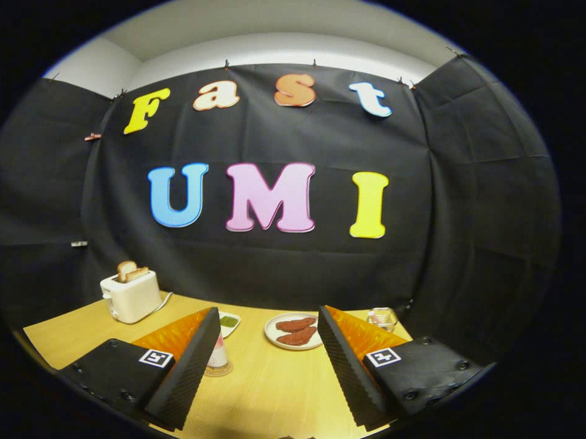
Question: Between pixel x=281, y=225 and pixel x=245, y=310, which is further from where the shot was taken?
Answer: Pixel x=281, y=225

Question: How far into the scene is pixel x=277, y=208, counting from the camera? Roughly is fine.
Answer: 76 cm

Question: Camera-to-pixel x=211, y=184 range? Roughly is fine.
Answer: 75 cm

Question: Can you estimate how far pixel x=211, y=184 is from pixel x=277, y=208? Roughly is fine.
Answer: 29 cm

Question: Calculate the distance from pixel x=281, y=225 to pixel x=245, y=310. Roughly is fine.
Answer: 39 cm

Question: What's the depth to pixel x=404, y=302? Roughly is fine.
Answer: 78 cm

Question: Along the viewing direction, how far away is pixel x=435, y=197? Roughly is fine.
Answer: 76 cm

